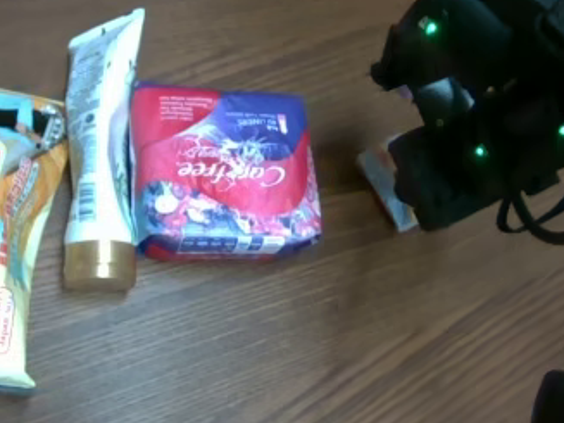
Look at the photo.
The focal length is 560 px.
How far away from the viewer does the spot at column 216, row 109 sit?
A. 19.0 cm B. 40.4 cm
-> B
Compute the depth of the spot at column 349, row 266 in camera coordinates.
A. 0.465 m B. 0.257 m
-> A
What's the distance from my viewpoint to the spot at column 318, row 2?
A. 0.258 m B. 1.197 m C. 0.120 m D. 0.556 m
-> D
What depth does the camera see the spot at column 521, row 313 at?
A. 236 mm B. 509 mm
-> B
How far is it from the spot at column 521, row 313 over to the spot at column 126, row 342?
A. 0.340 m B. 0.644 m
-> A
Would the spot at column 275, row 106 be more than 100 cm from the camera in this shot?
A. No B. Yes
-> A
